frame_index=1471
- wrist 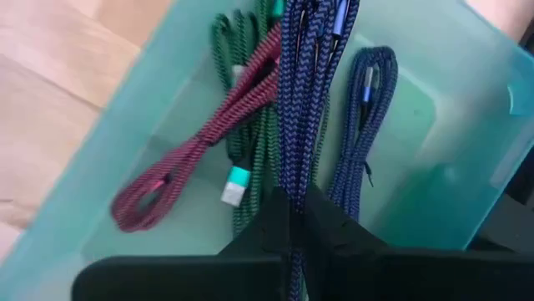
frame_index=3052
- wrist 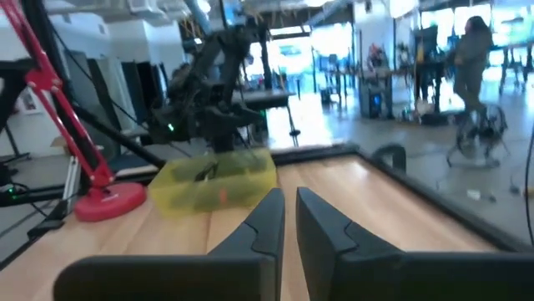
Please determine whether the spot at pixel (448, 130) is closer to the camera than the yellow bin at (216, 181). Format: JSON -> {"answer": false}
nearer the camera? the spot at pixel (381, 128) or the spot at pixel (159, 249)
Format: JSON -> {"answer": "spot at pixel (159, 249)"}
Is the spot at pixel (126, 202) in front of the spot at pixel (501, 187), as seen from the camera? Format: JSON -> {"answer": true}
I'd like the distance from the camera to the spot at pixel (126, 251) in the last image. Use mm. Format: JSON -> {"answer_mm": 443}
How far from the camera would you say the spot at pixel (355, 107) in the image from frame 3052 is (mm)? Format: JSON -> {"answer_mm": 5156}
